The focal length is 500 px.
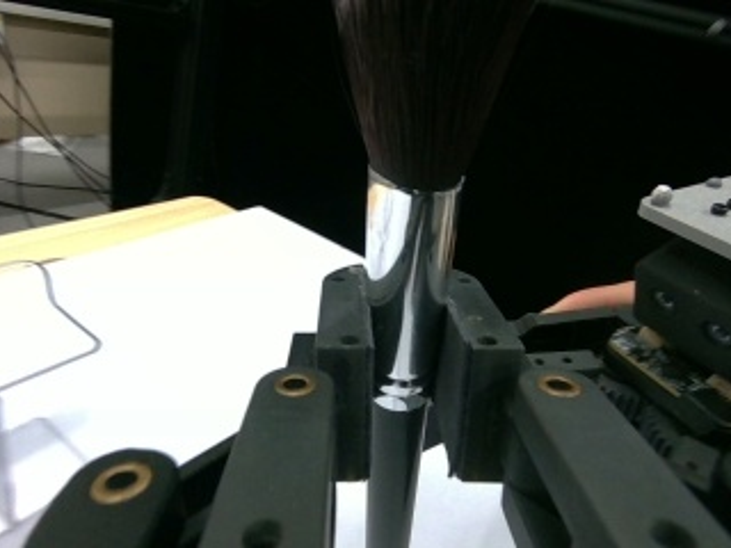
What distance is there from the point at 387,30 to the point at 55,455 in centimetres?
28.4

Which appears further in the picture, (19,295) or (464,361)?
(19,295)

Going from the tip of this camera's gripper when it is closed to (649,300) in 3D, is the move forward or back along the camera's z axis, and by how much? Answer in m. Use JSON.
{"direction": "forward", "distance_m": 0.046}

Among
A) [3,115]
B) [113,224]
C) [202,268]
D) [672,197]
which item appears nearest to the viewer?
[672,197]

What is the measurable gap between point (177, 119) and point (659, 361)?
3.688ft

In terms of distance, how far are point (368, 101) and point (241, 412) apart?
0.286 meters

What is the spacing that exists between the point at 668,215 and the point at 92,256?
0.436m

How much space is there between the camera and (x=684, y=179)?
31.16 inches

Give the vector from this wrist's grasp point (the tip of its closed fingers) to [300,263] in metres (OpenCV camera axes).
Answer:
(-0.076, -0.018, 0.405)

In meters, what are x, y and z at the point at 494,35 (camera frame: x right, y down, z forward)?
(0.016, -0.031, 0.063)

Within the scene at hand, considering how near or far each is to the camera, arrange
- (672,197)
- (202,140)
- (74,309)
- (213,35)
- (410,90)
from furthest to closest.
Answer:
(202,140), (213,35), (74,309), (672,197), (410,90)

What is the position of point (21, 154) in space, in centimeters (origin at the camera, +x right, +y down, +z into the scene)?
(-114.1, -39.8, 161.0)

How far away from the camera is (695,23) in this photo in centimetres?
74.1

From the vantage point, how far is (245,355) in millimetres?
372

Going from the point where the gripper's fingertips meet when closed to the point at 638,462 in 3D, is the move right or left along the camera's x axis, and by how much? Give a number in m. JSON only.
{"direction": "right", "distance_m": 0.023}

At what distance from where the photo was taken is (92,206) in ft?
5.363

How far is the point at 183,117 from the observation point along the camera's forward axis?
3.537 ft

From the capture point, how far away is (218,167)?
3.828 feet

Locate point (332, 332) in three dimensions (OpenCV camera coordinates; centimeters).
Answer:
(-0.5, 0.9, 8.1)

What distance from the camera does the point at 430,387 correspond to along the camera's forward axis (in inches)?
3.74

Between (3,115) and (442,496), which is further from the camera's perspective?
(3,115)

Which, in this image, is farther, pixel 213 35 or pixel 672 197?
pixel 213 35

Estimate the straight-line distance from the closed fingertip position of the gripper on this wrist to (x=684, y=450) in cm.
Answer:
10.0

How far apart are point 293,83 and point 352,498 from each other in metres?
0.900

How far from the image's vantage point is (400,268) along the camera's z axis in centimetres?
8.5

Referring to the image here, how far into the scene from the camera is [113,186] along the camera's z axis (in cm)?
118.2

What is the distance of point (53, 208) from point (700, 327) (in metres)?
1.799
